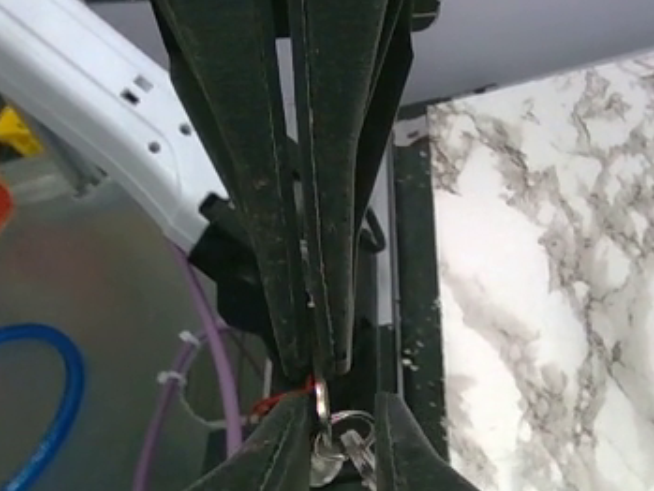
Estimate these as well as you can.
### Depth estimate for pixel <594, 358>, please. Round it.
Roughly 41 centimetres from the viewpoint.

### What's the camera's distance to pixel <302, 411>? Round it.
Maybe 13 centimetres.

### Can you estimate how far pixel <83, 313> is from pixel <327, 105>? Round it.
52 centimetres or so.

